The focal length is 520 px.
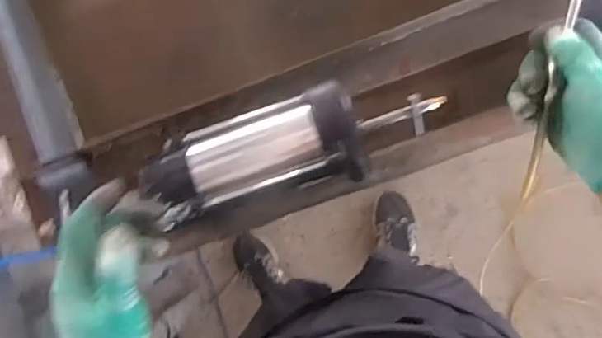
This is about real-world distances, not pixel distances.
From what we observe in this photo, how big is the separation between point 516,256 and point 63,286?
1201 millimetres

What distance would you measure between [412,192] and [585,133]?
971mm

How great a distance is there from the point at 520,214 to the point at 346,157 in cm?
98.4

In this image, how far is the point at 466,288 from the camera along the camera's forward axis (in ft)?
2.070

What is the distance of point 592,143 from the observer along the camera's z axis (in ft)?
1.365

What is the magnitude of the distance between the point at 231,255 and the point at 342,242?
0.307 m

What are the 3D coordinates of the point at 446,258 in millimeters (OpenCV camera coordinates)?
(384, 236, 1361)

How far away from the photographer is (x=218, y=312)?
1424 millimetres

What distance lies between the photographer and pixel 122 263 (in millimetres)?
374

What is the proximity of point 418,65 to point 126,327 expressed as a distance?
41.3cm

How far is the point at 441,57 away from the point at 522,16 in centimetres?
9.7

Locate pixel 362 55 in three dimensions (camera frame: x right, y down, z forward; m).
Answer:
(0.073, -0.134, 0.612)

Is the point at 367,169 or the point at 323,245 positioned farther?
the point at 323,245

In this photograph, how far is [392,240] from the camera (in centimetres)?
130.3

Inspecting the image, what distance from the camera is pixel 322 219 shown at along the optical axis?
1419 millimetres

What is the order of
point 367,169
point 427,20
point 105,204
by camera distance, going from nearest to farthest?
point 105,204
point 367,169
point 427,20

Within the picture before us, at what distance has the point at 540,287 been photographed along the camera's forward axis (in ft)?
4.257

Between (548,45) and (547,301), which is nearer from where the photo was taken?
(548,45)

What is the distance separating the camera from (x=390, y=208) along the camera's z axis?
1.334 meters

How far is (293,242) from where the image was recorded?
143.4cm

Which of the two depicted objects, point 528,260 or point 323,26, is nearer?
point 323,26

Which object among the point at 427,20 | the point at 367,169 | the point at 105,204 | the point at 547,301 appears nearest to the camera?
the point at 105,204

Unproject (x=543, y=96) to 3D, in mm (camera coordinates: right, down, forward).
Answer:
(216, -64, 461)
